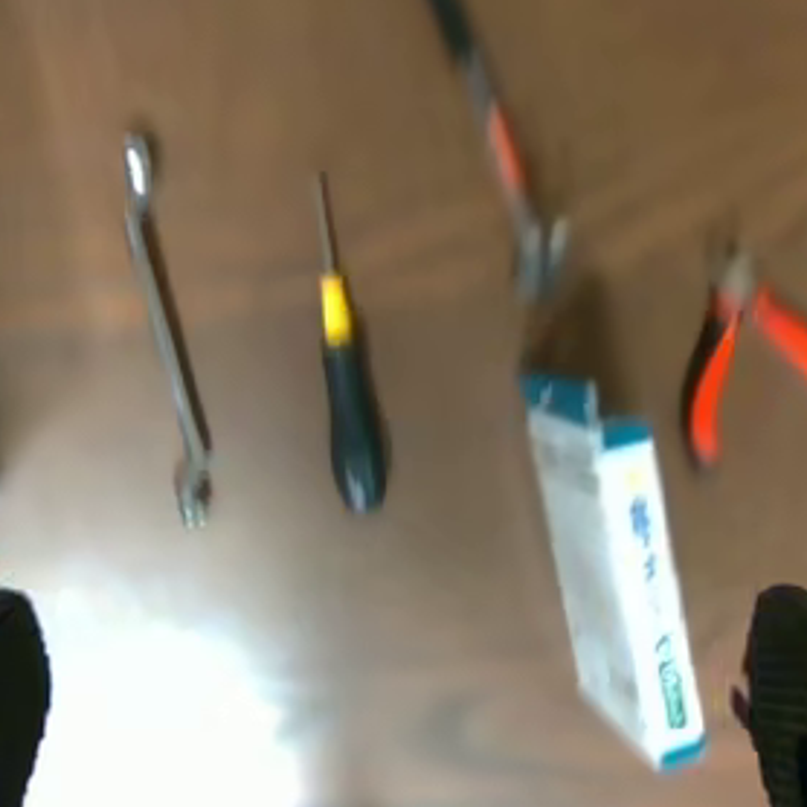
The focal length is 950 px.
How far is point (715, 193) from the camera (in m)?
0.42
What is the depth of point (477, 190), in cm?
41.3
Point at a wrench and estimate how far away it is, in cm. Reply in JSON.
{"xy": [164, 323], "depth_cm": 40.2}
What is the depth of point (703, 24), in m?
0.42
